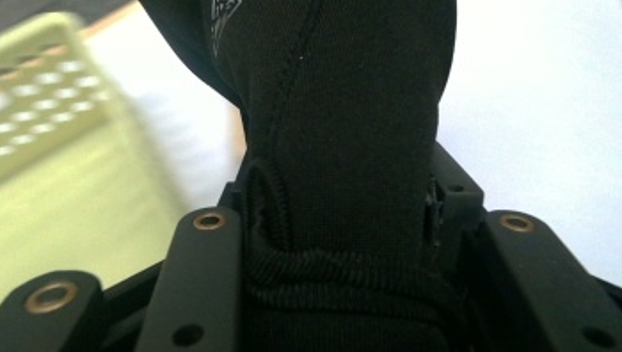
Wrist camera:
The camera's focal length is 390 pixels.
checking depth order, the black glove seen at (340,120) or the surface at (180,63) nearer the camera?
The black glove seen at (340,120).
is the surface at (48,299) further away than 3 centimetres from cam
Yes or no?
Yes.
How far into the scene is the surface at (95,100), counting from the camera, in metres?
0.268 metres.
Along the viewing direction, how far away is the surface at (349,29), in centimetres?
8.3 centimetres.
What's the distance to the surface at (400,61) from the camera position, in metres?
0.083 metres.
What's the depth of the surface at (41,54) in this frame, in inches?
9.1 inches.
